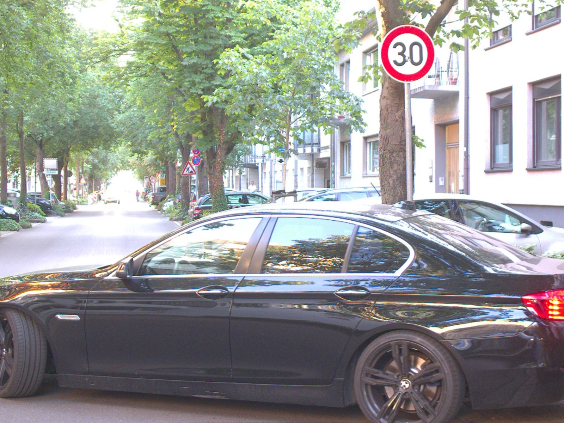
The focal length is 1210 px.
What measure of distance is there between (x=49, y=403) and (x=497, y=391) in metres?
3.27

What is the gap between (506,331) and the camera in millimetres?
7268

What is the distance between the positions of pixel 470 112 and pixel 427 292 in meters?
25.4

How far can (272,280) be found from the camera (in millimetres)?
7951

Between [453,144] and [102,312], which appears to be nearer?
[102,312]

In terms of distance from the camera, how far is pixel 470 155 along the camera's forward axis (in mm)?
32060

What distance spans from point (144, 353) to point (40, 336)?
832 millimetres

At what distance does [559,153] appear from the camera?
27156 mm

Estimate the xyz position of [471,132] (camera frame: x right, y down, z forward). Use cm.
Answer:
(501, -208, 3203)

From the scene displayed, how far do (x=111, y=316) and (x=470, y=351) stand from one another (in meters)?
2.54

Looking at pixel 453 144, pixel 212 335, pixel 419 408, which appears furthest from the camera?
pixel 453 144

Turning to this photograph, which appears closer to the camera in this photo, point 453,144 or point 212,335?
point 212,335

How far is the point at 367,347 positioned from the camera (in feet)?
24.9

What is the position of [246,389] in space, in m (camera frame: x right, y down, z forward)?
(-0.23, 1.17, 8.00)

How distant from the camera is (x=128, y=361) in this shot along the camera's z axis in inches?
327

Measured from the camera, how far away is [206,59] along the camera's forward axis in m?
36.3

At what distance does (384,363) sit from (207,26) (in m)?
31.1

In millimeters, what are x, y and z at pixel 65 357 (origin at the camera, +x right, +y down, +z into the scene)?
(-1558, 1042, 8685)

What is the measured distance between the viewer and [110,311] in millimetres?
8342

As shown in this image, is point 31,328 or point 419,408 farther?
point 31,328

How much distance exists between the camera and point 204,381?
8.09 meters

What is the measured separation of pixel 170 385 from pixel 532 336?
2512 millimetres

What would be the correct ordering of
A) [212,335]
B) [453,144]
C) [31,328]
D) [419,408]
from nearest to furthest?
1. [419,408]
2. [212,335]
3. [31,328]
4. [453,144]
